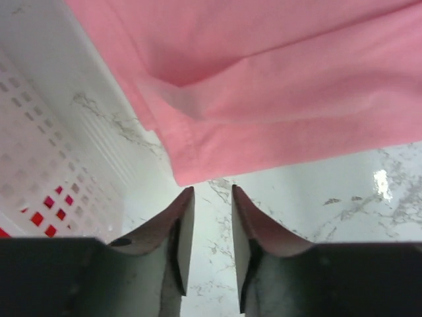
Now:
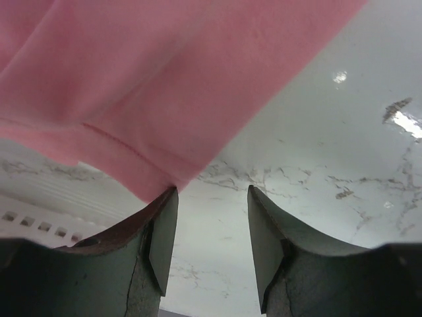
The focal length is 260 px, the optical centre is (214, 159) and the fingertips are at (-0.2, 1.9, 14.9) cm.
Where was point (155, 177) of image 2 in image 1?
[195, 168]
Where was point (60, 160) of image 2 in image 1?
[139, 122]
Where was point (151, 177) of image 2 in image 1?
[192, 167]
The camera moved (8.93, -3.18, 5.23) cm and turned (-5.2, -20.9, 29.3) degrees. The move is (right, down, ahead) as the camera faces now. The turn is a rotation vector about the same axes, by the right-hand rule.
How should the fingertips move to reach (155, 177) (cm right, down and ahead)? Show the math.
Same point in image 1: (195, 168)
Lens distortion: small
With the camera's turn undone = (195, 168) rotated by (5.2, 20.9, -29.3) degrees = (289, 129)
Shift in x = 289 − 155 = 134 px
Pixels from centre = 289 − 214 = 75 px
Depth = (focal length × move right − pixels from centre × move ahead) ÷ shift = (260 × 8.93 − 75 × 5.23) ÷ 134 = (2321.8 − 392.25) ÷ 134 = 1929.55 ÷ 134 = 14.4 cm
Right of the camera = (x − centre x) × depth ÷ focal length = (155 − 214) × 14.4 ÷ 260 = -3.3 cm
Down from the camera = (y − centre y) × depth ÷ focal length = (177 − 159) × 14.4 ÷ 260 = 1.0 cm
From the fingertips = (right, down, depth) − fingertips = (-3.3, 1.0, 14.4) − (-0.2, 1.9, 14.9) = (-3.1, -0.9, -0.5) cm
Between the fingers? maybe
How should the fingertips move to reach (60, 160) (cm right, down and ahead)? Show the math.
Same point in image 1: (139, 122)
Lens distortion: small
With the camera's turn undone = (139, 122) rotated by (5.2, 20.9, -29.3) degrees = (218, 118)
Shift in x = 218 − 60 = 158 px
Pixels from centre = 218 − 214 = 4 px
Depth = (focal length × move right − pixels from centre × move ahead) ÷ shift = (260 × 8.93 − 4 × 5.23) ÷ 158 = (2321.8 − 20.92) ÷ 158 = 2300.88 ÷ 158 = 14.6 cm
Right of the camera ≈ -8.8 cm
Down from the camera ≈ 0.1 cm
From the fingertips = (right, down, depth) − fingertips = (-8.8, 0.1, 14.6) − (-0.2, 1.9, 14.9) = (-8.6, -1.8, -0.3) cm
Between the fingers? no
